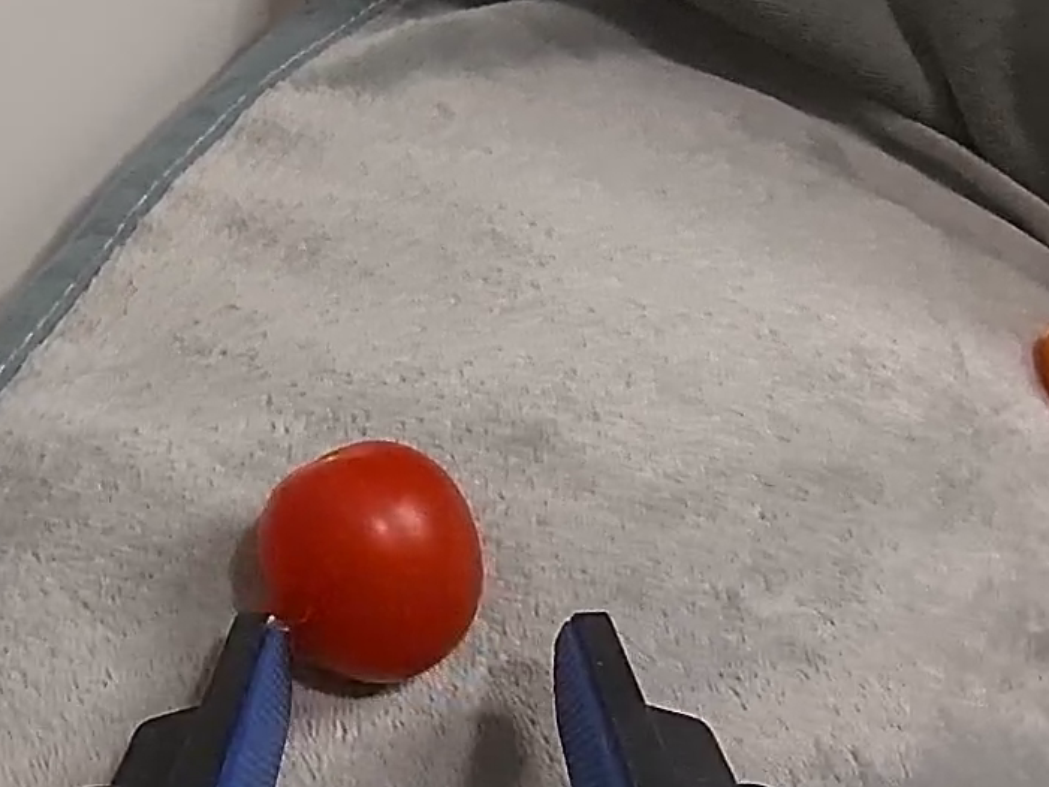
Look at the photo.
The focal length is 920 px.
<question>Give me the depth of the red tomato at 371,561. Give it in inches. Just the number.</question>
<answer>4.2</answer>
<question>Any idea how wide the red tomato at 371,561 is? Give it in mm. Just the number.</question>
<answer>29</answer>
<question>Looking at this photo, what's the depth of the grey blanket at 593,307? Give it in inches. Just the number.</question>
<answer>7.1</answer>
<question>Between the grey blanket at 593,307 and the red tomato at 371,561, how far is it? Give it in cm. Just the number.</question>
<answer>9.2</answer>
